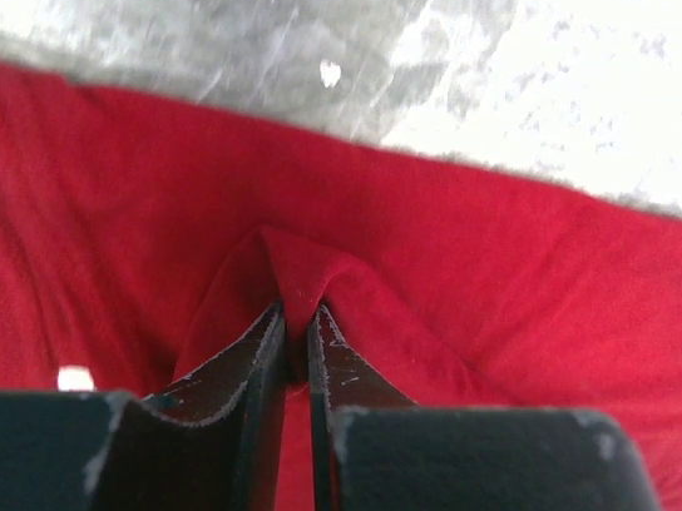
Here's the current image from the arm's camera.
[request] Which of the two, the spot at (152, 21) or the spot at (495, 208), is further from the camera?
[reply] The spot at (495, 208)
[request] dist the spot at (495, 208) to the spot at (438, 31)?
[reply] ~72 millimetres
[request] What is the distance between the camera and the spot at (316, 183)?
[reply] ~164 millimetres
